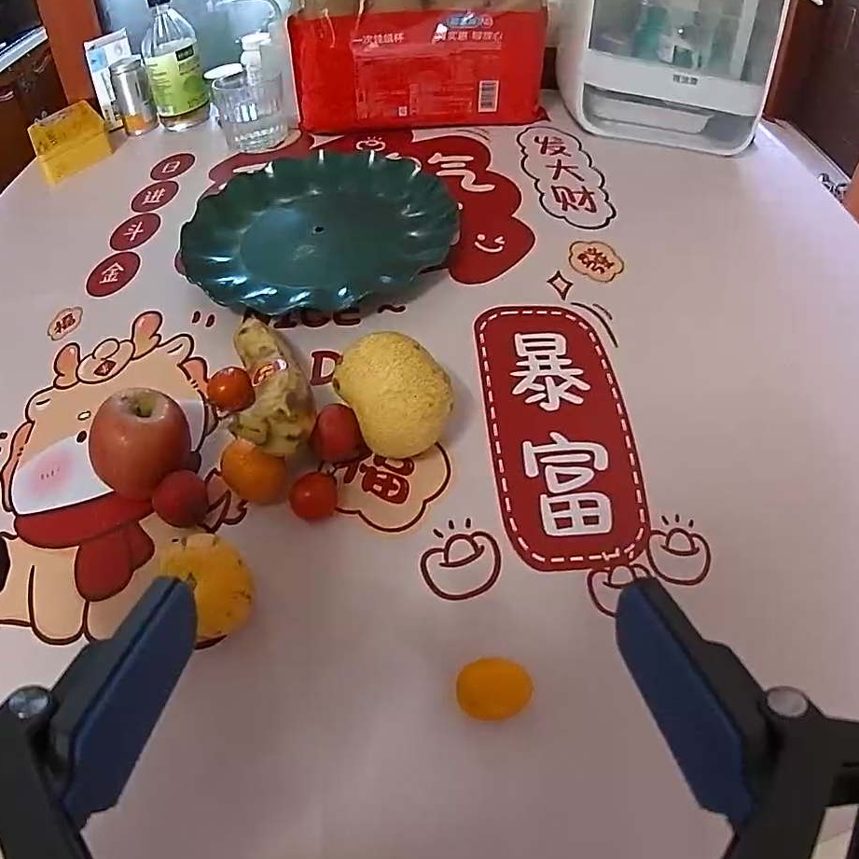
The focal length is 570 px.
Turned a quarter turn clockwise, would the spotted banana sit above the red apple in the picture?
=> no
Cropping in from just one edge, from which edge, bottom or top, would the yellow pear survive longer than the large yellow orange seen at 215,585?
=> bottom
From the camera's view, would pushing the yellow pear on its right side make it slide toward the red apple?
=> yes
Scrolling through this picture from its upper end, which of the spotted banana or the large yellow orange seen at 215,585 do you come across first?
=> the spotted banana
